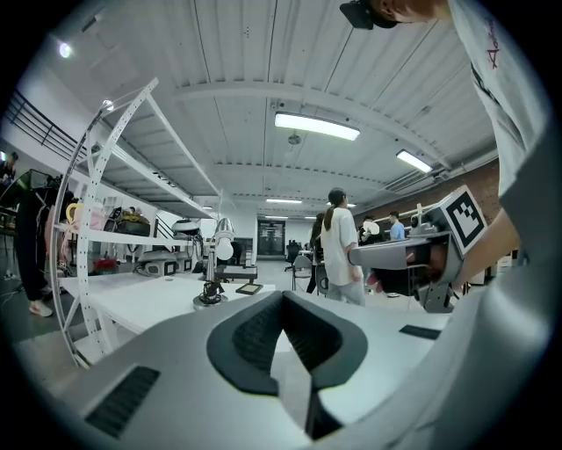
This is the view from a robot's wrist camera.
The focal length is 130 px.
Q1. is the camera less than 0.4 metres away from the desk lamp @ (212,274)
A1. no

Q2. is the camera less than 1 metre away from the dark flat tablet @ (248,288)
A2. yes

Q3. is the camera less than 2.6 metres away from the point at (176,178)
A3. yes

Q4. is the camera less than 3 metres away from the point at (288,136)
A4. yes

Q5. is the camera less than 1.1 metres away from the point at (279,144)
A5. no

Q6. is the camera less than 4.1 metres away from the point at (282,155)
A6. yes

